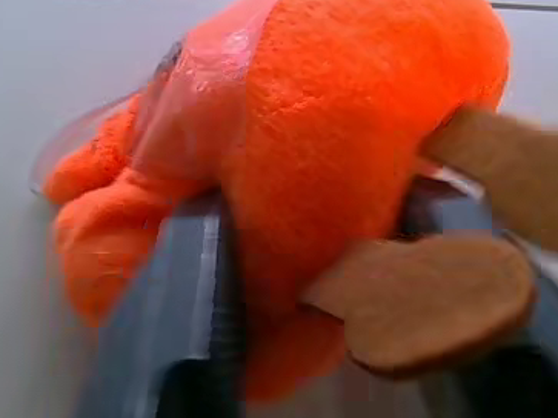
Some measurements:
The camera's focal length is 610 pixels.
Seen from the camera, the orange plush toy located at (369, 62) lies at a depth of 8 cm.
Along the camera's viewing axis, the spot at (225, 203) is 8 cm out.
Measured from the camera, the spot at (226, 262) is 7 cm away.
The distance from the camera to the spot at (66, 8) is 15 cm.
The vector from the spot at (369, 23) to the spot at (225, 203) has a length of 3 cm.
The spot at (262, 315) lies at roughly 8 cm from the camera.
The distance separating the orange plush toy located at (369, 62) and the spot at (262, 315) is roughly 4 cm.
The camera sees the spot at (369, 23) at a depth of 9 cm.
